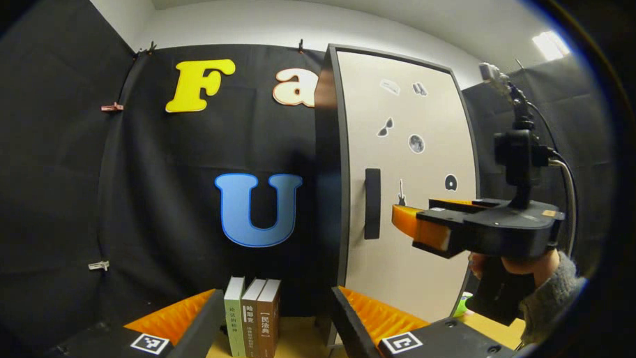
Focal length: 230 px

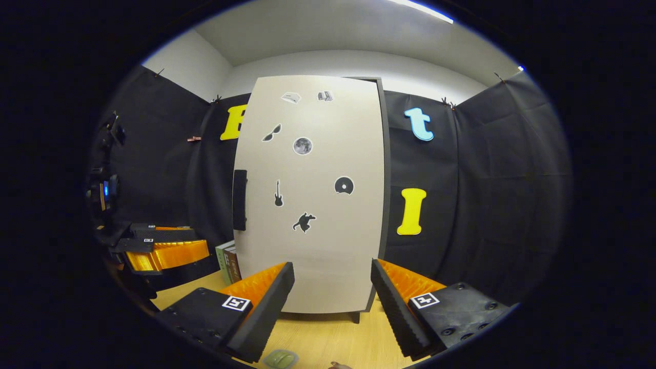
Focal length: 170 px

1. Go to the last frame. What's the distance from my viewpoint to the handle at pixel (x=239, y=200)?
roughly 25.2 cm
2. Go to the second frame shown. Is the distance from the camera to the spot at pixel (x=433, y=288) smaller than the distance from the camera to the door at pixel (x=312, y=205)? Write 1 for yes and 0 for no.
1
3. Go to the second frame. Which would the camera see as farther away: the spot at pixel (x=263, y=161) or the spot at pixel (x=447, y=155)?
the spot at pixel (x=447, y=155)
